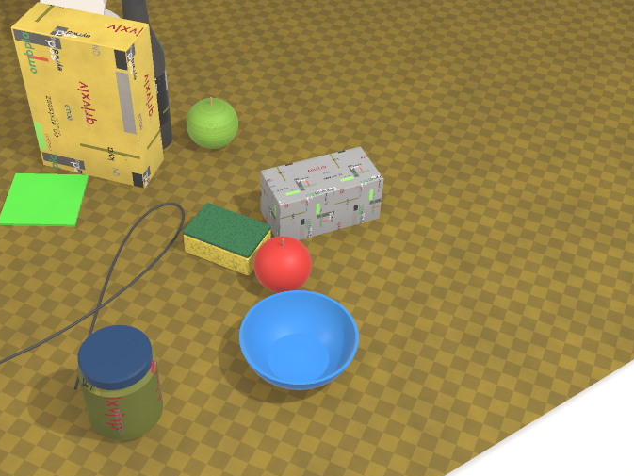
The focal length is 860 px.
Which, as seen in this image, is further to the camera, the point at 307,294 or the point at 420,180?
the point at 420,180

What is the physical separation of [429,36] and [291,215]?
0.532 m

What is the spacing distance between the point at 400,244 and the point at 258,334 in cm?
23.1

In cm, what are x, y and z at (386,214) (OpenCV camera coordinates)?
(8.9, -3.0, 109.8)

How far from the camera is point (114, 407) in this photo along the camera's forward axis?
2.647 ft

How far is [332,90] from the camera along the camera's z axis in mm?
1286

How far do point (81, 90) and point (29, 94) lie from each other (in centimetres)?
7.7

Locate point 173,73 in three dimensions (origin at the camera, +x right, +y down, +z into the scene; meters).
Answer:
(-0.217, -0.248, 1.301)

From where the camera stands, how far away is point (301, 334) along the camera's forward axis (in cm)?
95.0

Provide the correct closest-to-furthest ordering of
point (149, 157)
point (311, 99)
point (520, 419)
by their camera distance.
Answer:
point (520, 419), point (149, 157), point (311, 99)

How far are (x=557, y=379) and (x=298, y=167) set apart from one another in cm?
38.9

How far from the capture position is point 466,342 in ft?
3.136

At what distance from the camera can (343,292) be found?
100.1cm

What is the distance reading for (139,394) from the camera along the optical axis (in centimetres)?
80.8

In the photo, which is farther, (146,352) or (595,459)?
(146,352)

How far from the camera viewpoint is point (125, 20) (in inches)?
39.92

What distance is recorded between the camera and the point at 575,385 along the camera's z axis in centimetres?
92.0
